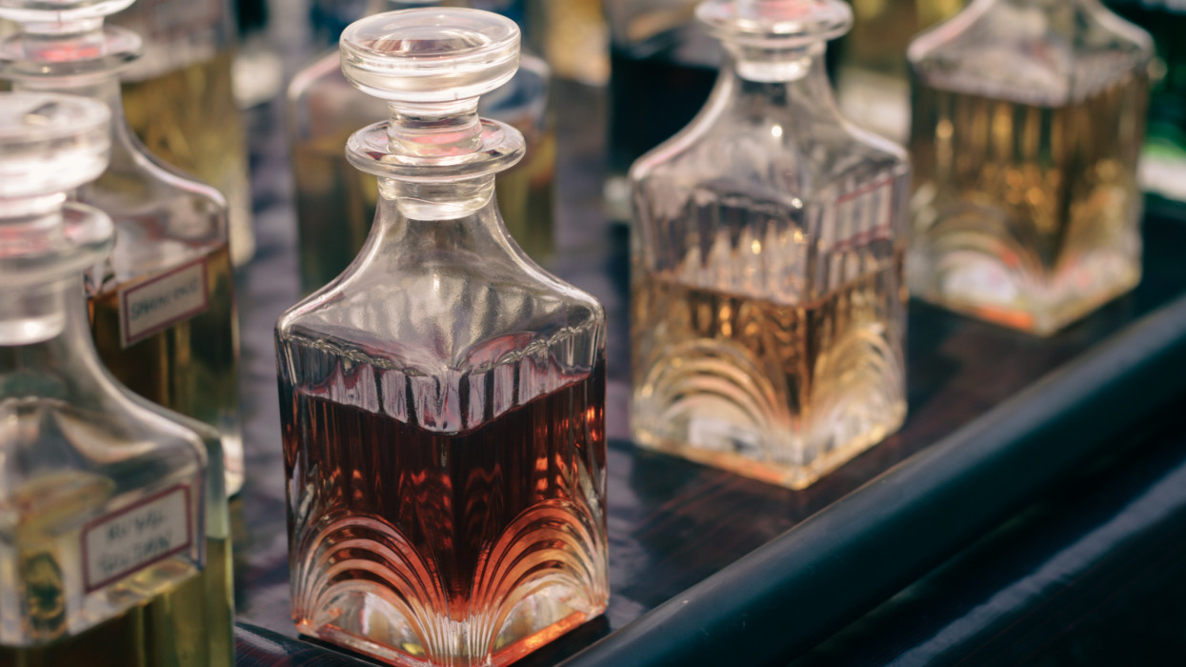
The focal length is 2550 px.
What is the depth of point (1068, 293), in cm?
120.2
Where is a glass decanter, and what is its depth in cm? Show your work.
Position in the image: (443, 383)
Opposite edges: (429, 9), (452, 663)
Size in pixels = √((452 − 429)² + (663 − 9)²) = 654 px
Real size ≈ 22.3 cm
Depth = focal length × real size / size in pixels = 2550 × 22.3 / 654 = 86.9 cm
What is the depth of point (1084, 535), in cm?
105.6
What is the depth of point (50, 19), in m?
0.893
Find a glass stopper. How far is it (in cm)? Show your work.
Position in the image: (433, 90)
Opposite edges: (424, 10), (440, 175)
Size in pixels = √((440 − 424)² + (175 − 10)²) = 166 px
Real size ≈ 5.5 cm
Depth = focal length × real size / size in pixels = 2550 × 5.5 / 166 = 84.5 cm
